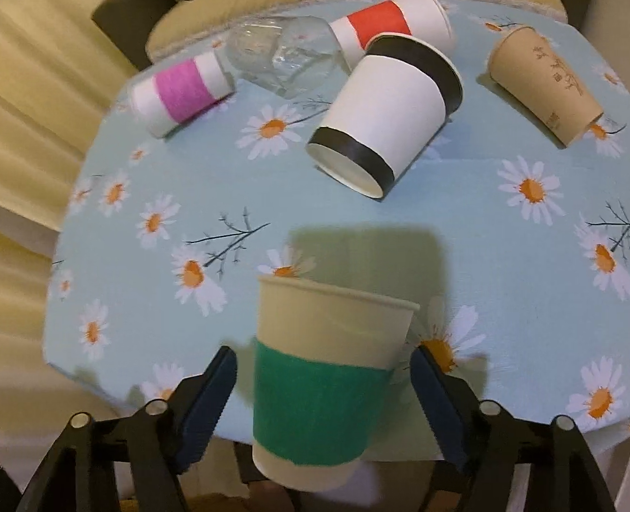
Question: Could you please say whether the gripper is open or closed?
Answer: It is open.

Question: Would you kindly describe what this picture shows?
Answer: Several paper cups, most with coloured bands, and a clear plastic cup are on a light blue floral tablecloth, with a dark two-fingered gripper around the nearest cup.

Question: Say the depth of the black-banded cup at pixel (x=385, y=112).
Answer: 5.3 inches.

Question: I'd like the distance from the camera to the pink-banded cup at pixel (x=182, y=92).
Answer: 8.6 inches.

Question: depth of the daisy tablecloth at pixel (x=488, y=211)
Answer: 6.2 inches.

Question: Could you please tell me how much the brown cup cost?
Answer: Sorry, I can't tell its price.

